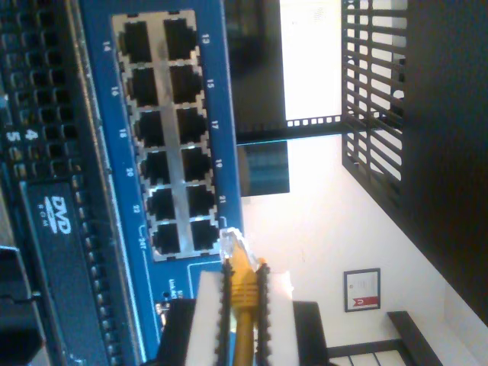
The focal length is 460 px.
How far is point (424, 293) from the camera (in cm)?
381.8
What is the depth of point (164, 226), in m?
0.174
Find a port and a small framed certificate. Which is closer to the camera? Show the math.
Port: pixel (180, 36), depth: about 15.1 cm
Small framed certificate: pixel (361, 284), depth: about 380.7 cm
Depths: 15.1 < 380.7
Answer: port
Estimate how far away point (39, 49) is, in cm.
13.9
